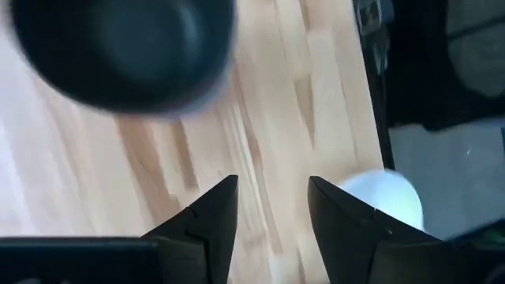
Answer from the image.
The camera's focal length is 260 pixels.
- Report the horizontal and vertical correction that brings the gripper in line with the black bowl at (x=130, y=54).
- left by 12.8 cm; up by 5.3 cm
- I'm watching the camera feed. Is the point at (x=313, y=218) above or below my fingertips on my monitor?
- below
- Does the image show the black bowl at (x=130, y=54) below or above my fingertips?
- above
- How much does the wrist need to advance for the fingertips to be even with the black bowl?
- 15.9 cm
